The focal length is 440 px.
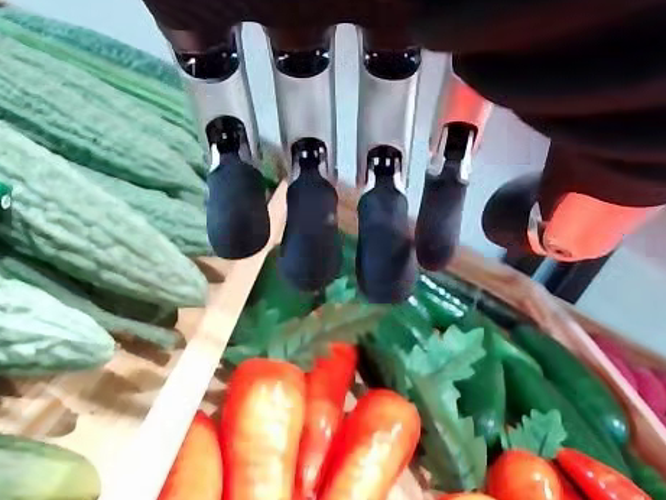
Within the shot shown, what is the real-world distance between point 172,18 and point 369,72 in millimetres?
46

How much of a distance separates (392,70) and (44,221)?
16.3 cm

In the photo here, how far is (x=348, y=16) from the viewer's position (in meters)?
0.07

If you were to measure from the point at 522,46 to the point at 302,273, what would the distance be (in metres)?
0.09

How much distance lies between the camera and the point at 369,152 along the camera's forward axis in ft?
0.41

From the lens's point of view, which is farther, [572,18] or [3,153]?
[3,153]

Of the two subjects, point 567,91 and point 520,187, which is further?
point 520,187

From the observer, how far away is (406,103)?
0.367 ft

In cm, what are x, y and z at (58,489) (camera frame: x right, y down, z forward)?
(-8.4, 7.4, 13.7)

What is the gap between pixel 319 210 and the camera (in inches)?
5.06

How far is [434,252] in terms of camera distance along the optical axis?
0.13 meters

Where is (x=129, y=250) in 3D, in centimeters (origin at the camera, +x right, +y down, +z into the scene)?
(-9.0, 0.1, 20.1)

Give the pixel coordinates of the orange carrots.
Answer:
(259,473)

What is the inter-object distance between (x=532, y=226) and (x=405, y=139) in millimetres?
41

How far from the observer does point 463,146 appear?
122mm

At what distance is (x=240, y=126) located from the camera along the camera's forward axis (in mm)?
126

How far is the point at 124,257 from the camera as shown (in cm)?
20.0

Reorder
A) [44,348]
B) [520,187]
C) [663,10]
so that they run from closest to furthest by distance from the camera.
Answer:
[663,10]
[520,187]
[44,348]
